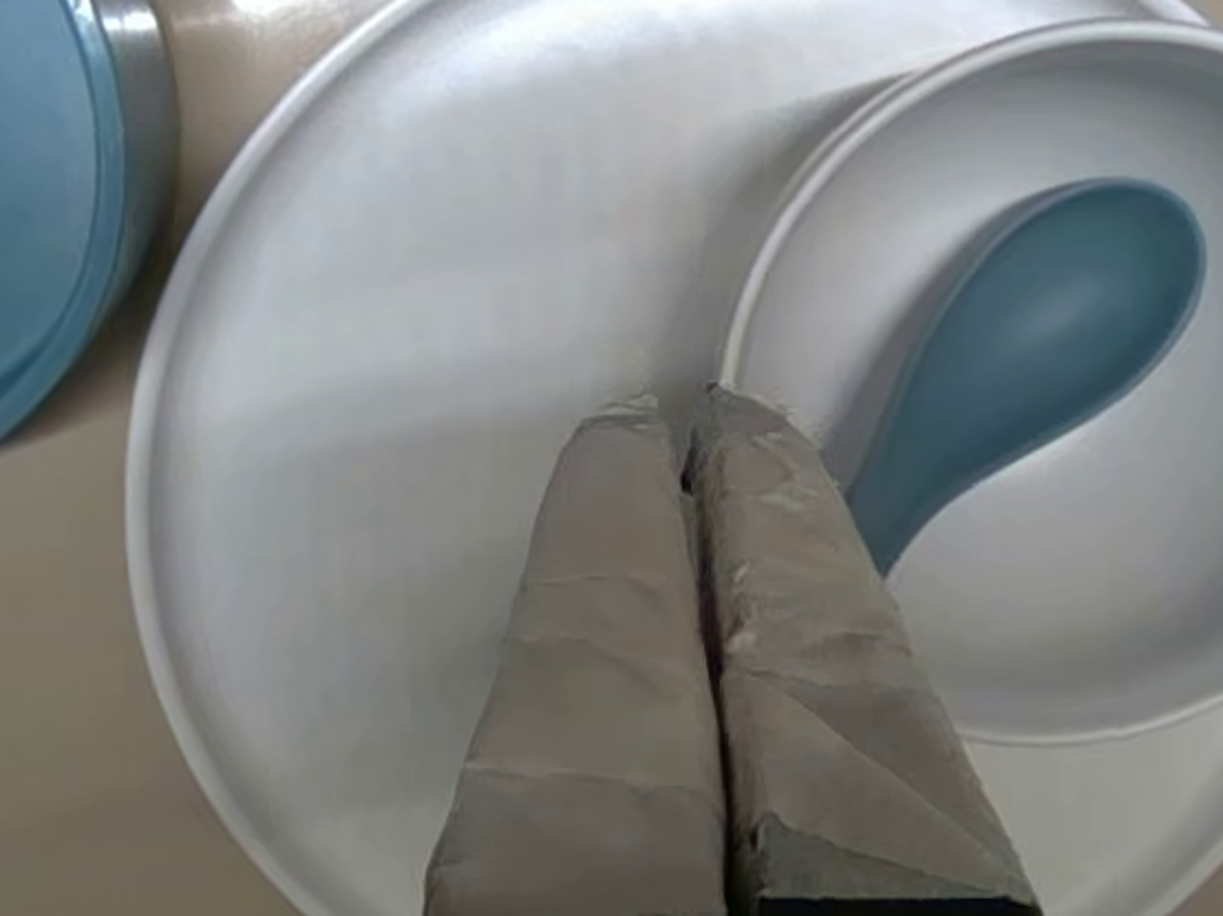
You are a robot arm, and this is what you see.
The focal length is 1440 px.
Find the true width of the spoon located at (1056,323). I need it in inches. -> 1.3 in
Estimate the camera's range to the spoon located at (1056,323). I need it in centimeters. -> 24.4 cm
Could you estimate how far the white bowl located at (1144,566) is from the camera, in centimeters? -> 25.9 cm
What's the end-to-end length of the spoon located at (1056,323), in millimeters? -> 67 mm
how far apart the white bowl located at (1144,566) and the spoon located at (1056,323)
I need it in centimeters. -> 5.0 cm
